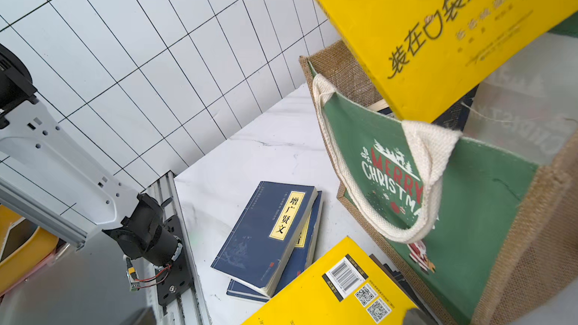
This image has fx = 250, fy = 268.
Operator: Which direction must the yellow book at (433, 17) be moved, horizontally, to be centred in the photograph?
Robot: left
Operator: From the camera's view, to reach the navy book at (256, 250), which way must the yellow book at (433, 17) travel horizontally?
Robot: left
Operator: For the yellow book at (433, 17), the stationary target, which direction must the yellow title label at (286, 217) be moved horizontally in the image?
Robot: right
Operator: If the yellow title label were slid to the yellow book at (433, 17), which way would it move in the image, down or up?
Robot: up
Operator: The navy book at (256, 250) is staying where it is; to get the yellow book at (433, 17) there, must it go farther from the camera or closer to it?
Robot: farther
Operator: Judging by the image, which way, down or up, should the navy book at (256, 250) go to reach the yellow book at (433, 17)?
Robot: up
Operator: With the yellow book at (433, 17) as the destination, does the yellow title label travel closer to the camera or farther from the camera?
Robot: closer
